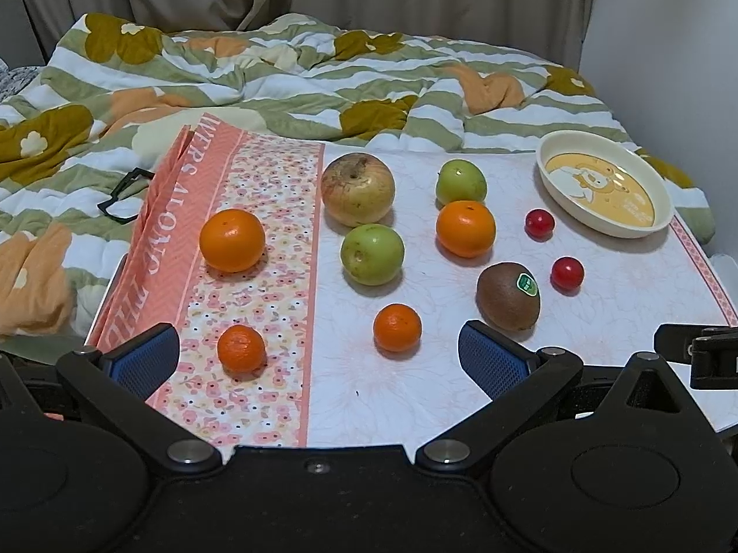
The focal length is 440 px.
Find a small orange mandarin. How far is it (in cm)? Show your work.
Location: (398, 327)
Edges: (373, 327), (421, 327)
Apparent size = 421 - 373 = 48 px
True size ≈ 3.7 cm
Depth = focal length * true size / apparent size = 440 * 3.7 / 48 = 33.9 cm
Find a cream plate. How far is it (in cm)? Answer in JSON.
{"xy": [602, 185], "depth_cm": 47.6}
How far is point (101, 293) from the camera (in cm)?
62.9
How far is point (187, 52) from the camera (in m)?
1.064
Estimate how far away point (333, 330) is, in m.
0.346
